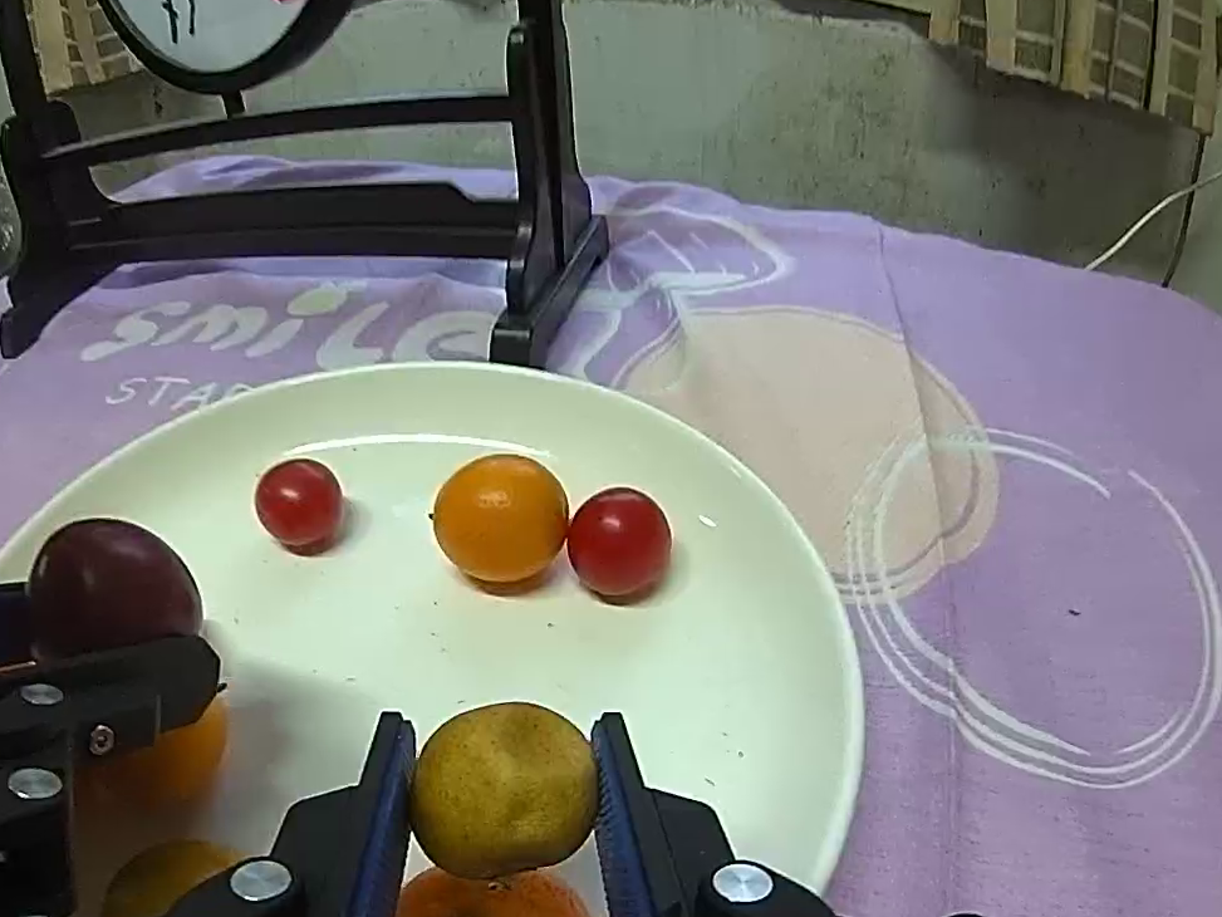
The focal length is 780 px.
The width of the orange fruit at 501,509 is 4cm.
From the lens, the plate is about 19cm away.
